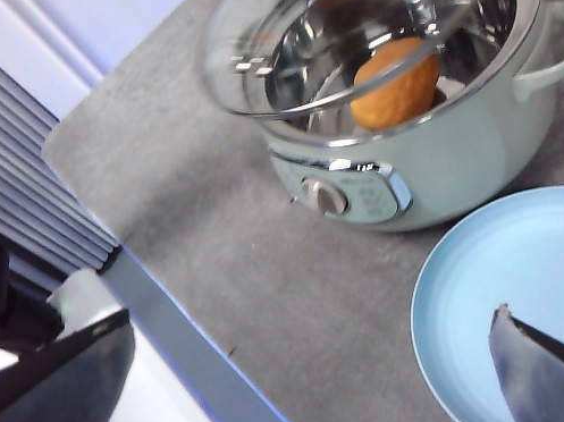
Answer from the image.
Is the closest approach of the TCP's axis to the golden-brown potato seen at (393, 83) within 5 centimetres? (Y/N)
N
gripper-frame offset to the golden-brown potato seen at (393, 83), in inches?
2.5 inches to the right / 1.2 inches up / 11.7 inches forward
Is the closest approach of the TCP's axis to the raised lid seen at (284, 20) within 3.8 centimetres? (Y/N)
N
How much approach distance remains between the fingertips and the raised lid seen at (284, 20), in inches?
about 15.5 inches
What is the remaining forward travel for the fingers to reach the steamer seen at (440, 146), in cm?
about 22.9 centimetres
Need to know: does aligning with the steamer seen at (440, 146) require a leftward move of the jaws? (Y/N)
N
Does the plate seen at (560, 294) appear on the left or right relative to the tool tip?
right
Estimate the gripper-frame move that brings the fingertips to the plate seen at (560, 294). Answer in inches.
6.9 inches to the right / 4.2 inches down / 8.2 inches forward
